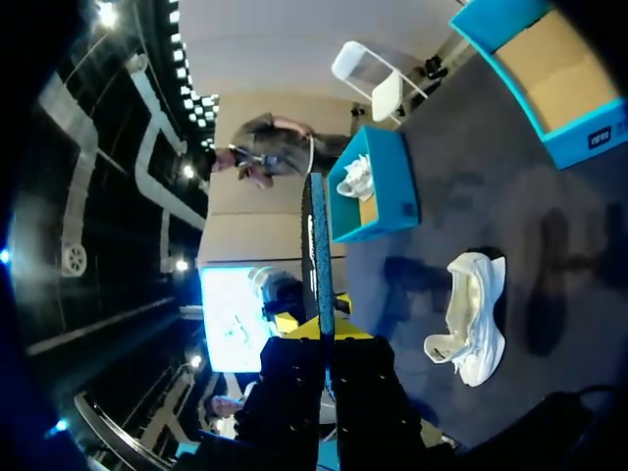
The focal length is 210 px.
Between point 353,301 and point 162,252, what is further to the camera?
point 162,252

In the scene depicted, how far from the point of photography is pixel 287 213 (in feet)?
7.976

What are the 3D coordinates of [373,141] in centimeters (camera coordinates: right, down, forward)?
(13.0, -28.5, 53.5)

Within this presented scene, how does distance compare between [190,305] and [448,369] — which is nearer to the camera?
[448,369]

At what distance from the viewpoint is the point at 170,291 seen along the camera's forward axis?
3945 mm

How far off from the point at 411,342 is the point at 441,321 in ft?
0.521

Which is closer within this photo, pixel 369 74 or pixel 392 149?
pixel 392 149

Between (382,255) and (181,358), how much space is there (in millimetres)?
5919

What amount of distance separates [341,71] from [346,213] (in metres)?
1.190

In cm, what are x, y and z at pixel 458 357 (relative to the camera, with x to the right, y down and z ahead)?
(25.0, 22.3, 29.2)

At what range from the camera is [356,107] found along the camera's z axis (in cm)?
241.6

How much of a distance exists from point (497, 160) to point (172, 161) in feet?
19.094

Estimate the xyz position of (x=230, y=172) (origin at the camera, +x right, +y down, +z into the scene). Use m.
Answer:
(-1.188, -0.837, 2.211)

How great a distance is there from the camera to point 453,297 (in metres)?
0.331

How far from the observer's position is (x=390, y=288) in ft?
2.277

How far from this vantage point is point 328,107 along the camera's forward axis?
2.330m

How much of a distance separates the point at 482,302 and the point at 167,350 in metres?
5.868

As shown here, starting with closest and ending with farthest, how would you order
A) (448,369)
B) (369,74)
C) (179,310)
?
(448,369)
(369,74)
(179,310)

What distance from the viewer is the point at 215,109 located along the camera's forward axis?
3348 mm

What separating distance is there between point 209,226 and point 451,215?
230.7 cm

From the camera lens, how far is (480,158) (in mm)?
326

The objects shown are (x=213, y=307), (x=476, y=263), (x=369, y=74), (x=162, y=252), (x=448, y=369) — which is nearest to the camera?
(x=476, y=263)

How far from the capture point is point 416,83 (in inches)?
48.41
